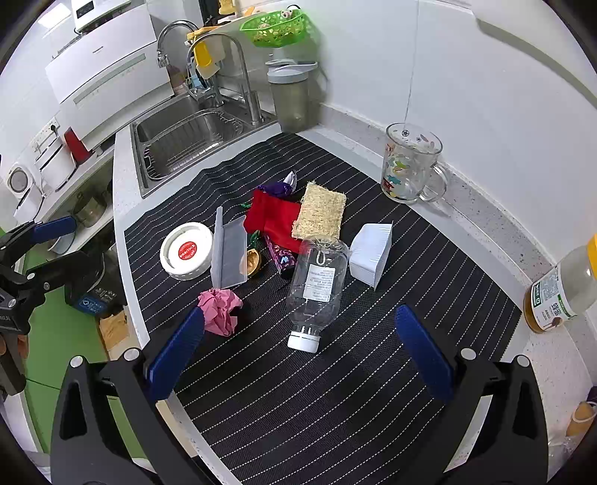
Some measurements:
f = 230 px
Q: How far away does the spot at pixel (x=372, y=66) sit from the point where this was shot (m)?
A: 0.300
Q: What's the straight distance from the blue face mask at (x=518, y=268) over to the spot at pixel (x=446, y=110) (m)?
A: not visible
Q: Nearer to camera: the spot at pixel (x=283, y=65), or the white paper carton?
A: white paper carton
Q: Depth of the red cloth pouch from the viewer (m)?
A: 0.318
Q: What depth would a depth sensor at the camera report for the small purple wrapper at (x=278, y=256) (m)?
A: 0.287
